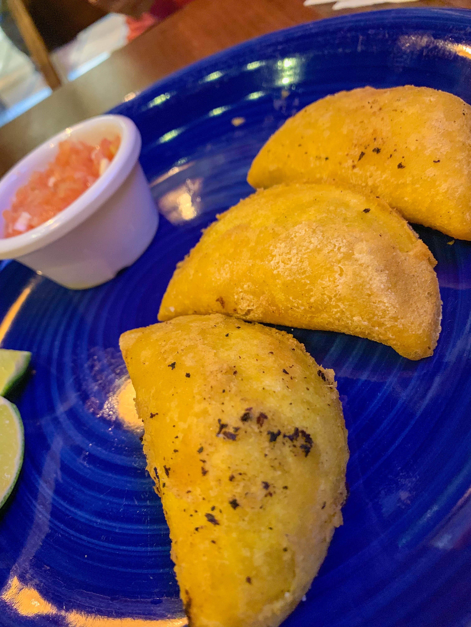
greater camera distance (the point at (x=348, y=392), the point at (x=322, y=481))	The point at (x=348, y=392).
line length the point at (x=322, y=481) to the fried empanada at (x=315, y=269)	75 mm.
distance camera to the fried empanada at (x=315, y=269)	198 mm.
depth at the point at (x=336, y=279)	195 mm.
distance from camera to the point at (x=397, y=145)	209 mm.
